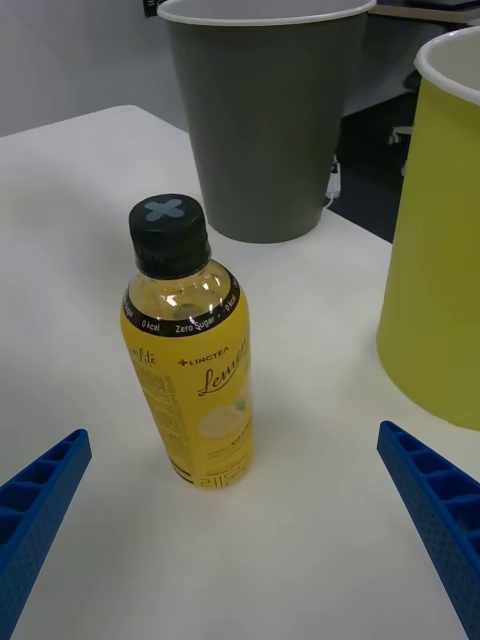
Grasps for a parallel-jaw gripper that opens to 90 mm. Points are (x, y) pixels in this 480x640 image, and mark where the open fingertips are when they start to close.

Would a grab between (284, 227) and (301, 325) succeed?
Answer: No

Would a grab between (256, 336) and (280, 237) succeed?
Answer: No

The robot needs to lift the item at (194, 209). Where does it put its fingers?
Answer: [[87, 301], [255, 249]]

